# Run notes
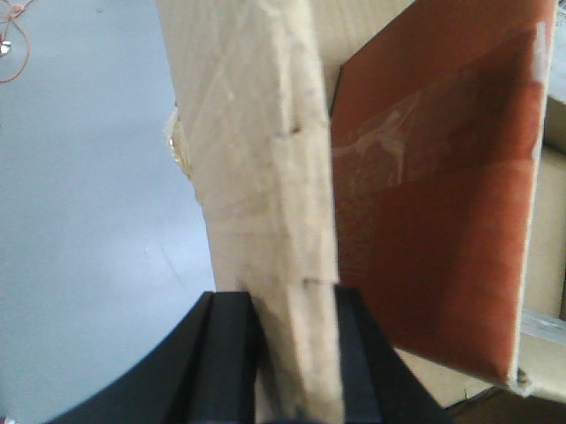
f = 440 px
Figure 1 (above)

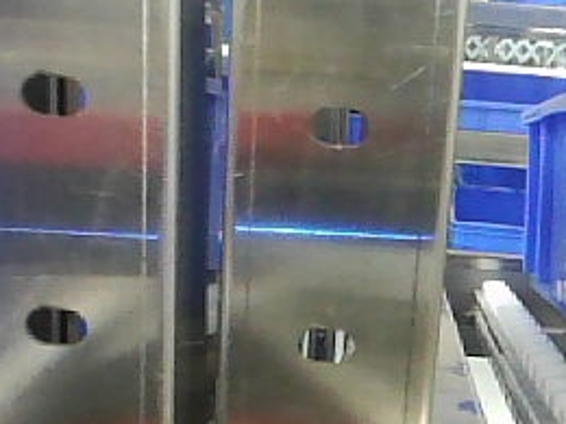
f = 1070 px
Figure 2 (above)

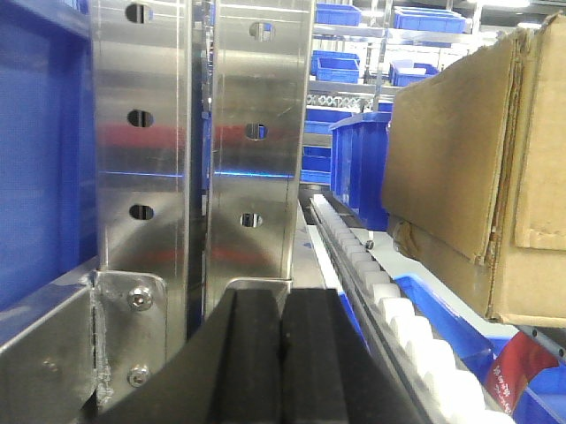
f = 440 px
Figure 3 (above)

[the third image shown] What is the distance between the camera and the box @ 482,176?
31.4 cm
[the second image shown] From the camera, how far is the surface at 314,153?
23.6 cm
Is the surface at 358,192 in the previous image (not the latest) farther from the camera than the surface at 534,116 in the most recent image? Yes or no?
no
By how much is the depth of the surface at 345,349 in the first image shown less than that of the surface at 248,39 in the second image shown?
14.5 cm
